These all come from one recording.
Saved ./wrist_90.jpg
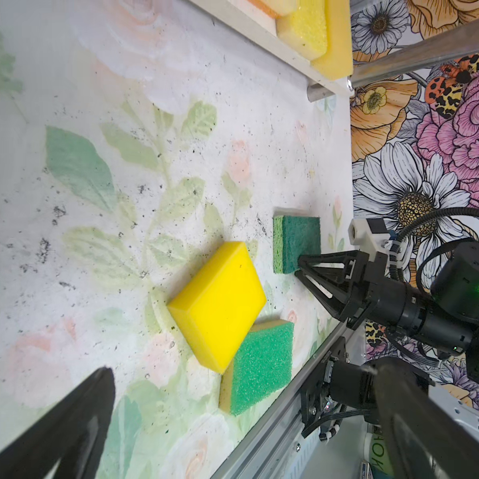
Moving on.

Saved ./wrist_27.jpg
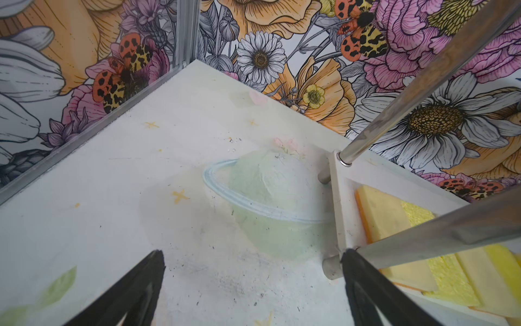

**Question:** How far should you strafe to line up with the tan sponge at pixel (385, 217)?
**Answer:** 17.9 cm to the right

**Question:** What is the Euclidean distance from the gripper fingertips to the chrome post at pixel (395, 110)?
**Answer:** ~27.1 cm

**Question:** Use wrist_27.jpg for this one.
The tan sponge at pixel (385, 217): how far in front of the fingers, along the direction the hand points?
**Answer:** ~12.6 cm

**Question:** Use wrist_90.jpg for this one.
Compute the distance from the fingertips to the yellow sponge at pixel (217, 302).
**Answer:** ~12.9 cm

